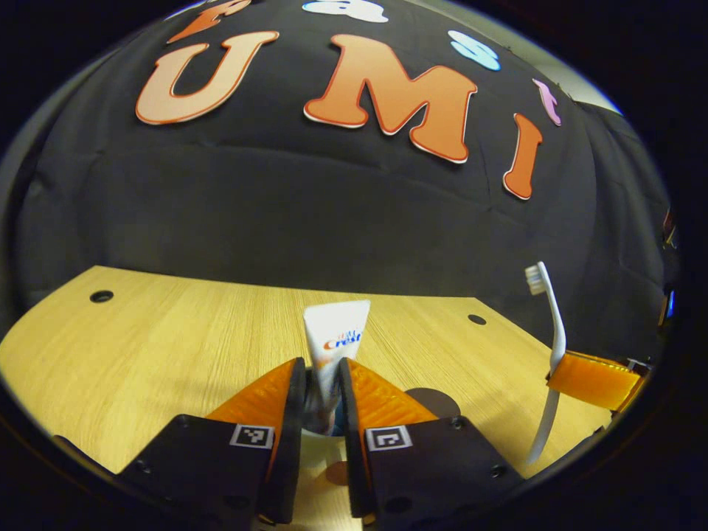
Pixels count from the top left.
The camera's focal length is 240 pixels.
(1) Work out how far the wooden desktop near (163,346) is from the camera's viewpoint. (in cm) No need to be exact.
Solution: ~25 centimeters.
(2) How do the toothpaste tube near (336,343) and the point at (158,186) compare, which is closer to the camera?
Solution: The toothpaste tube near (336,343).
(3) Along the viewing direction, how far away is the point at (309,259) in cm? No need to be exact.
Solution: ~52 centimeters.
